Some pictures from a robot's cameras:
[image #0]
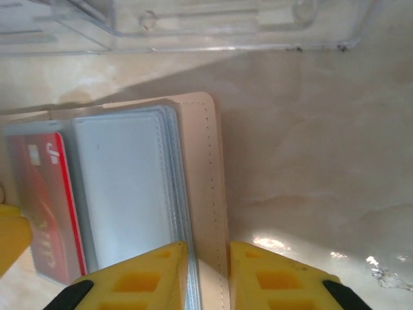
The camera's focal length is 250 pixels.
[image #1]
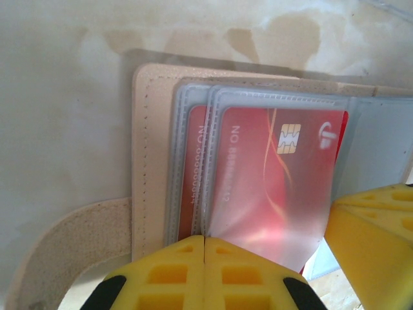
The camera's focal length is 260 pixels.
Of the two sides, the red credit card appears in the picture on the right.
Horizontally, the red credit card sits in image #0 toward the left.
